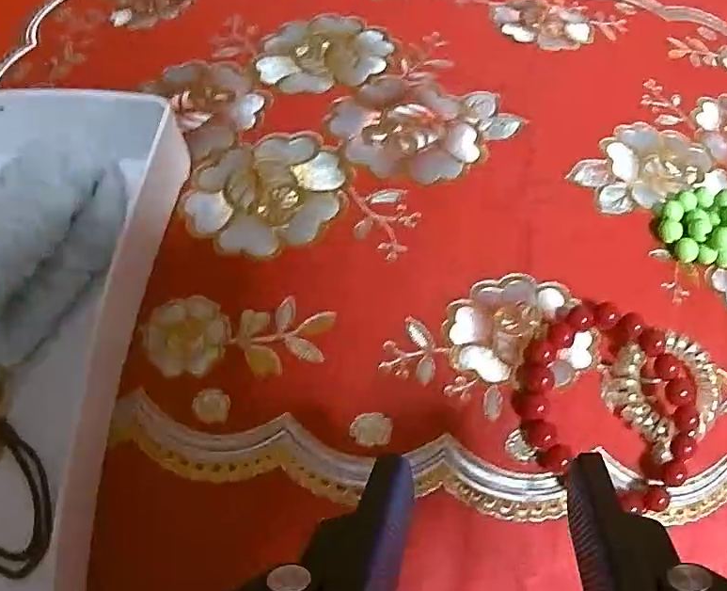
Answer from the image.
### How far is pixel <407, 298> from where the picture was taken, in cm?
Its depth is about 19.3 cm.

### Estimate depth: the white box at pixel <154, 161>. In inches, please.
Close to 7.1 in.

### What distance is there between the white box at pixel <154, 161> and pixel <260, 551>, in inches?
~5.0 in

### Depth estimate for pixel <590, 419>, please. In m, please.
Around 0.173 m.

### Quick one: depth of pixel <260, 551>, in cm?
The depth is 16.0 cm.

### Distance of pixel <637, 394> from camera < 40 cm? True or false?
true

